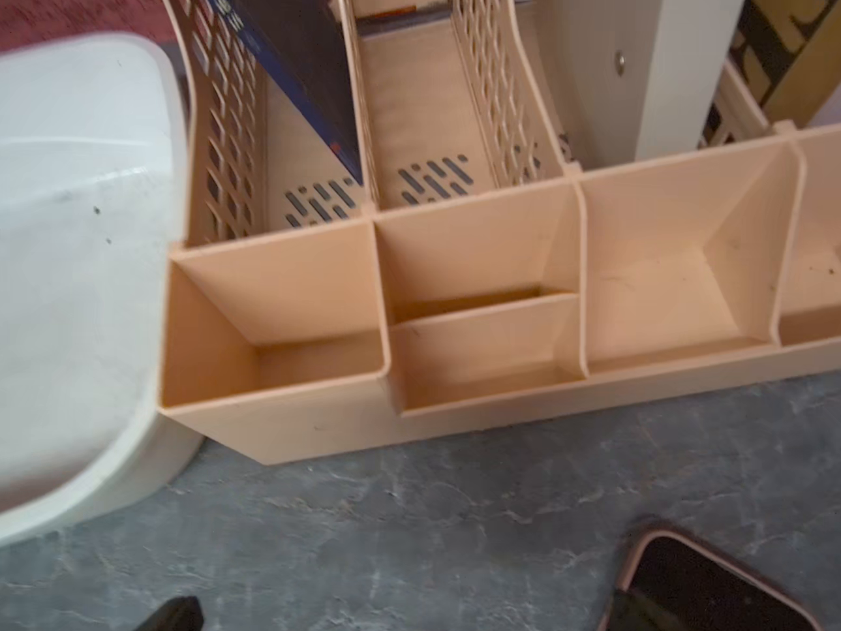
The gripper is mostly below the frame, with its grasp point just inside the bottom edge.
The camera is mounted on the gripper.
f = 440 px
[request] Is 29cm more than the distance from the fingertips to the beige slotted file organizer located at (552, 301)? (yes/no)
[reply] Yes.
